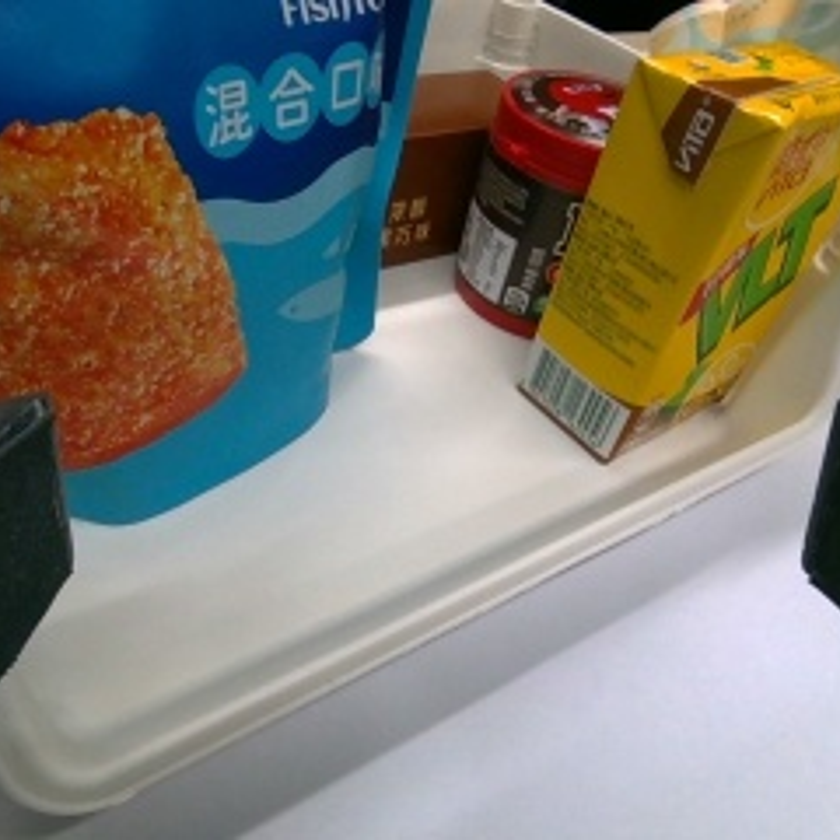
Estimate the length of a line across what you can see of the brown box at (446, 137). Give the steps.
Real span ≈ 7.9 cm
Edges: (417, 257), (463, 70)
Span in the image = √((463 - 417)² + (257 - 70)²) = 193 px
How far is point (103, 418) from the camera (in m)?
0.17
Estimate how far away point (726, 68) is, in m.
0.18
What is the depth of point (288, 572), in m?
0.19
